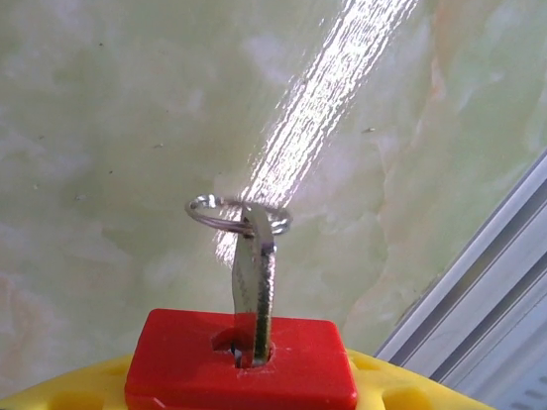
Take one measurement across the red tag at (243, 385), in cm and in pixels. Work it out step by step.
True span ≈ 3.8 cm
Opposite edges: (126, 385), (355, 385)
Apparent span = 355 - 126 = 229 px
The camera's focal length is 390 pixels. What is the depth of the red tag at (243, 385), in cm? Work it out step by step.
Depth = focal length * true span / apparent span = 390 * 3.8 / 229 = 6.5 cm
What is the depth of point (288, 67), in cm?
11.9
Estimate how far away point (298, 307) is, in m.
0.164
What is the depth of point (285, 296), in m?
0.160
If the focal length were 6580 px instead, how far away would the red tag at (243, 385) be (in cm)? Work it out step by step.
Depth = focal length * true span / apparent span = 6580 * 3.8 / 229 = 109.2 cm
